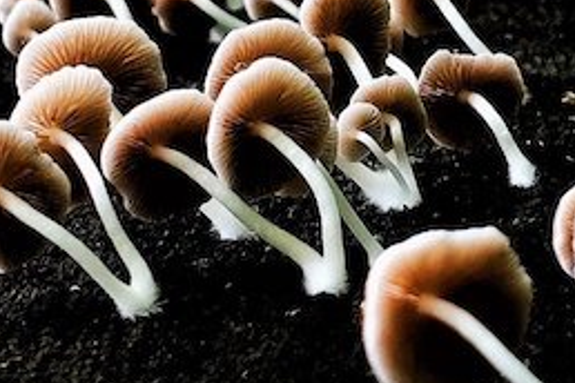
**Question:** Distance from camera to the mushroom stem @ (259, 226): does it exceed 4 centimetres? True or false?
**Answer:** true

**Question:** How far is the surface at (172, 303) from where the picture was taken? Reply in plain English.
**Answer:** The surface at (172, 303) appears at a camera distance of 10.9 centimetres.

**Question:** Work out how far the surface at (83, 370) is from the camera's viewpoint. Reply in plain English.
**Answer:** In camera coordinates, the surface at (83, 370) has a depth of 10.2 centimetres.

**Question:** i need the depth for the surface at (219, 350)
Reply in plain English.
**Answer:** The distance from the camera to the surface at (219, 350) is 10.2 centimetres.

